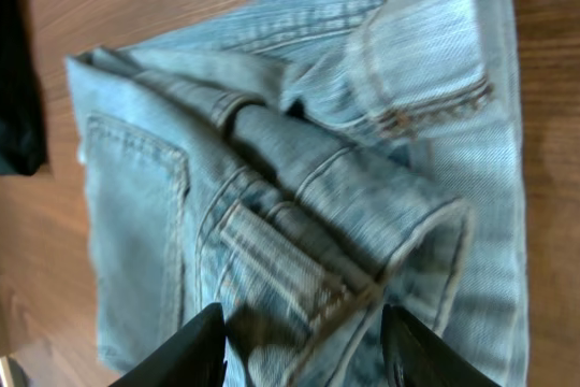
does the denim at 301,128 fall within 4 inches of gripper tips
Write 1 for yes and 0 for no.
1
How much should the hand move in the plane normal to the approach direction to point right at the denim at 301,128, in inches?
Left 0.2 inches; up 1.5 inches.
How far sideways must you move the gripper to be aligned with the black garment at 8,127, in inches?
Left 12.3 inches.
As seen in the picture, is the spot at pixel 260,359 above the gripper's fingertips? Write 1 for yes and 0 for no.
0.
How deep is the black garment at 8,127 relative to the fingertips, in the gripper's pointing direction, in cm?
27.4 centimeters.
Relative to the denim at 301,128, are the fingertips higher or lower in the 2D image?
Lower.
